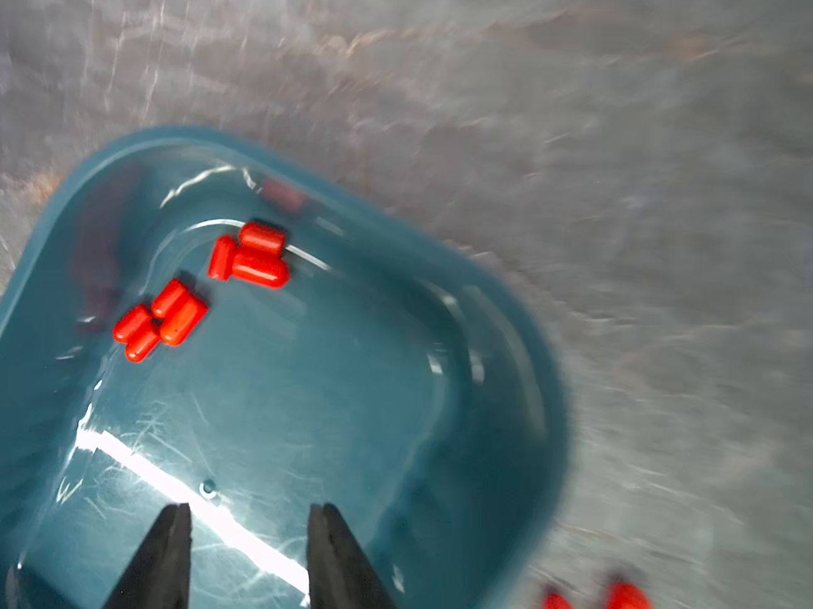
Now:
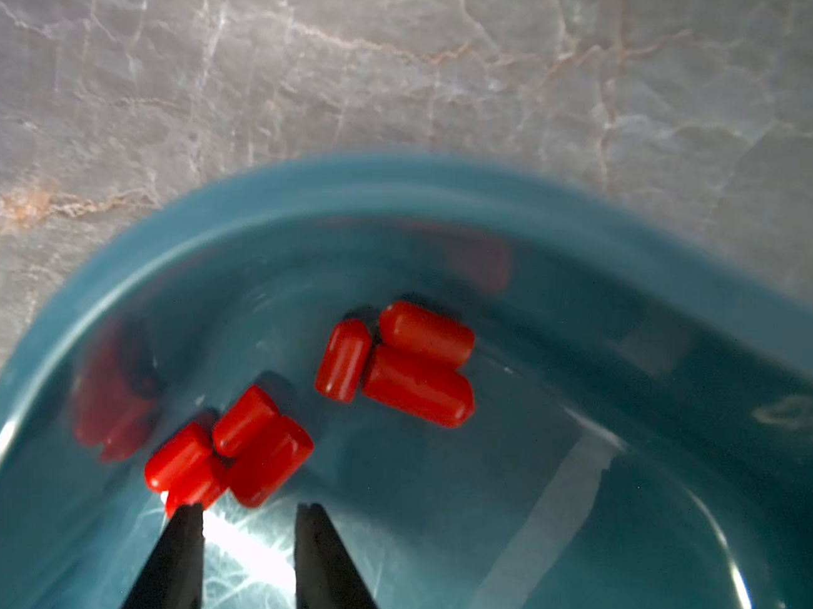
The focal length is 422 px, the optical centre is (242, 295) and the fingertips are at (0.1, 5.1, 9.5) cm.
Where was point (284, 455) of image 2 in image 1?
[191, 314]
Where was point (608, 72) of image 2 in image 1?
[355, 97]
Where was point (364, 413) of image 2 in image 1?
[233, 286]
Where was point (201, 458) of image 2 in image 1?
[145, 320]
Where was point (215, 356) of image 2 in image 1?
[151, 263]
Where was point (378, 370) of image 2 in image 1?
[237, 260]
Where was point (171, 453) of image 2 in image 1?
[127, 319]
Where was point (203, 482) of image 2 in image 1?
[147, 334]
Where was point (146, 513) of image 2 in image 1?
[113, 358]
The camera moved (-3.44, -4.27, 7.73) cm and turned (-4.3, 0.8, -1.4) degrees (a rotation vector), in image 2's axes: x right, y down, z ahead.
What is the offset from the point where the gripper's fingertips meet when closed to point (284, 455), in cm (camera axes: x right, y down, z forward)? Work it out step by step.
In image 1: (191, 314)
Lens distortion: small
Corrected for the turn = (191, 314) rotated by (4.3, -0.8, 1.4) degrees = (185, 281)
Shift in y = 281 - 455 = -174 px
Pixels from centre = 281 - 295 = -14 px
Depth = (focal length · move down - pixels from centre · move ahead) / shift = (422 · (-4.27) - (-14) · 7.73) / (-174) = (-1801.94 - (-108.22)) / (-174) = -1693.72 / (-174) = 9.7 cm
Right of the camera ≈ 1.0 cm
Down from the camera ≈ 3.4 cm
From the fingertips = (right, down, depth) - fingertips = (1.0, 3.4, 9.7) - (0.1, 5.1, 9.5) = (0.9, -1.7, 0.2) cm
Is that point where the fingertips would close? maybe
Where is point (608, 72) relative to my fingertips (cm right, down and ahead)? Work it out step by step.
In image 1: (355, 97)
Lens distortion: small
Corrected for the turn = (355, 97) rotated by (4.3, -0.8, 1.4) degrees = (358, 61)
Shift in x = 358 - 608 = -250 px
Pixels from centre = 358 - 242 = 116 px
Depth = (focal length · move right - pixels from centre · move ahead) / shift = (422 · (-3.44) - 116 · 7.73) / (-250) = (-1451.68 - 896.68) / (-250) = -2348.36 / (-250) = 9.4 cm
Right of the camera ≈ 8.2 cm
Down from the camera ≈ -4.6 cm
From the fingertips = (right, down, depth) - fingertips = (8.2, -4.6, 9.4) - (0.1, 5.1, 9.5) = (8.1, -9.7, -0.1) cm
Is that point where the fingertips would close? no
